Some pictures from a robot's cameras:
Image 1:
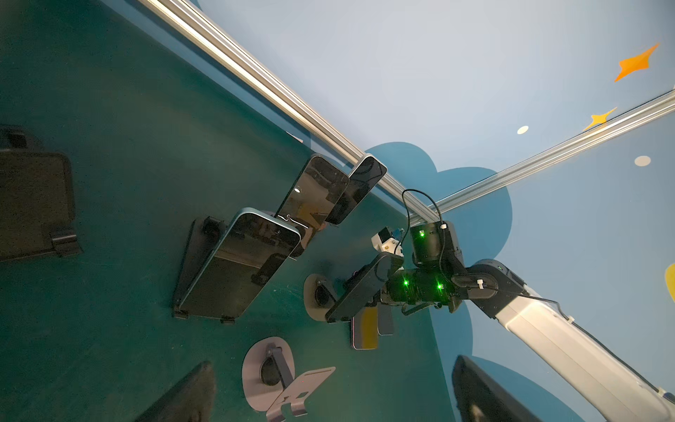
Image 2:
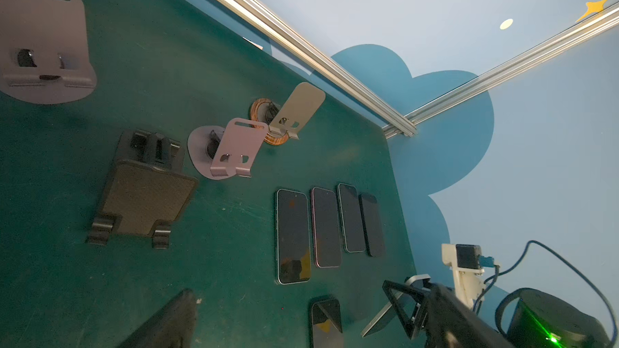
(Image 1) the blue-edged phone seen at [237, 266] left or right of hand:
Left
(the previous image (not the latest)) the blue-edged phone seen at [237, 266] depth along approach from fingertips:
5.7 in
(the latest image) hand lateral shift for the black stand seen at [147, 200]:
Left: 6.0 in
